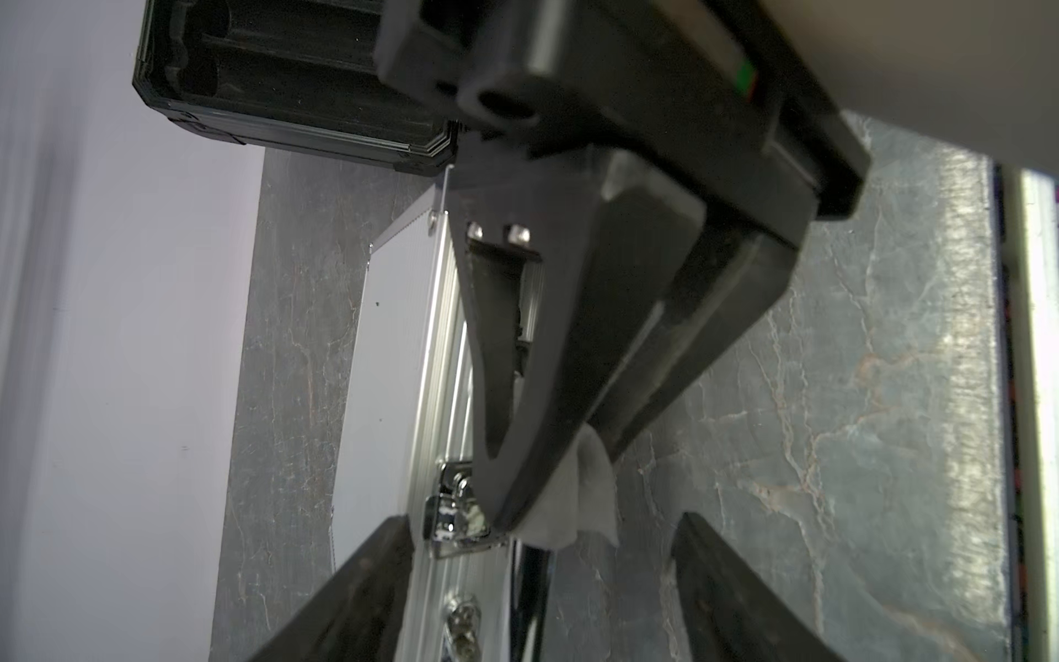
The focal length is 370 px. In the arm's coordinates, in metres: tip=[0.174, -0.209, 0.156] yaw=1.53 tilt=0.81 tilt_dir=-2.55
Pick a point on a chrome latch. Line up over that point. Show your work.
Chrome latch: at (453, 515)
Going straight down, the gripper lands at: (535, 536)
Error right in the image ≈ -0.025 m
Error up in the image ≈ 0.001 m
Image right, in the arm's axes = (cos(yaw), sin(yaw)) = (cos(1.53), sin(1.53)) = (0.041, 0.999)
Image up, in the arm's axes = (-sin(yaw), cos(yaw)) = (-0.999, 0.041)
Move = error right · image right + error up · image up = -0.025 · (0.041, 0.999) + 0.001 · (-0.999, 0.041) = (-0.002, -0.025) m
New position = tip + move = (0.174, -0.209) + (-0.002, -0.025) = (0.172, -0.234) m
Distance to move = √((-0.002)² + (-0.025)²) = 0.025 m
Lined up to begin with (within 0.02 m)? 0.025 ≥ 0.02, so no
